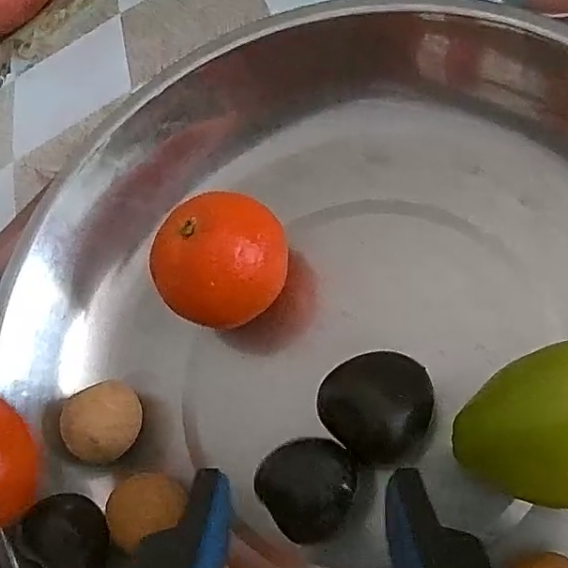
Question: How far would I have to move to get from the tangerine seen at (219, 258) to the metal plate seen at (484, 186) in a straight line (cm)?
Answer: 8.4 cm

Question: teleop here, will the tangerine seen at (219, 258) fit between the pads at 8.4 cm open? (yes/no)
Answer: yes

